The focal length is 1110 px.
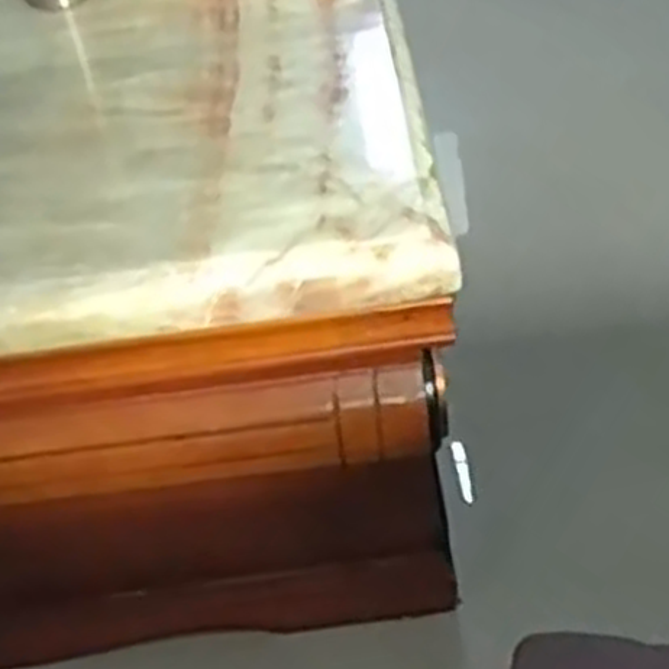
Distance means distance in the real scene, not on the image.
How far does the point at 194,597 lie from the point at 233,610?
41 millimetres

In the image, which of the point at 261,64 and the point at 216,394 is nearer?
the point at 216,394

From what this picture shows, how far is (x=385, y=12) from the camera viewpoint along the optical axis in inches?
38.94

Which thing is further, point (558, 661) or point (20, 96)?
point (20, 96)

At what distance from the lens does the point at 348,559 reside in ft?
3.586

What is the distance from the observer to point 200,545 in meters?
1.097

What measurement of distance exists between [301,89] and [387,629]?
0.537 meters

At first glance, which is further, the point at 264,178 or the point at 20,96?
the point at 20,96

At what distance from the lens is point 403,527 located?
42.26 inches

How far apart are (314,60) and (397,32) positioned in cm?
8.6

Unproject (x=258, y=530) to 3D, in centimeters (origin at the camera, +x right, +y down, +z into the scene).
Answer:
(-7.4, 19.1, 109.0)

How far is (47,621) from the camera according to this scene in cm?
112.2

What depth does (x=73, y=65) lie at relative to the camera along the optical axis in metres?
0.977

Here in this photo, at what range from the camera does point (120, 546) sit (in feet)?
3.585

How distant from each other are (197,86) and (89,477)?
33.6 centimetres

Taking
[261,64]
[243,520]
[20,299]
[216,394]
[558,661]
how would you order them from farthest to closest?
[243,520] > [261,64] > [216,394] > [20,299] > [558,661]

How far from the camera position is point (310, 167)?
824mm

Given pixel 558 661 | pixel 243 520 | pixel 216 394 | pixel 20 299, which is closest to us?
pixel 558 661

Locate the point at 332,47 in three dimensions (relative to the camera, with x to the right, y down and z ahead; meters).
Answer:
(-0.002, -0.249, 0.950)

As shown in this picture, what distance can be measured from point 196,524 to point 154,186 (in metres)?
0.390

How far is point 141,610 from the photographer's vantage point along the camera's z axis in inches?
44.05

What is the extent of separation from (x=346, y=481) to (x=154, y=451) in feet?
0.807

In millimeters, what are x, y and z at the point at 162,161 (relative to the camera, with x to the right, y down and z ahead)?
(-133, -134, 854)
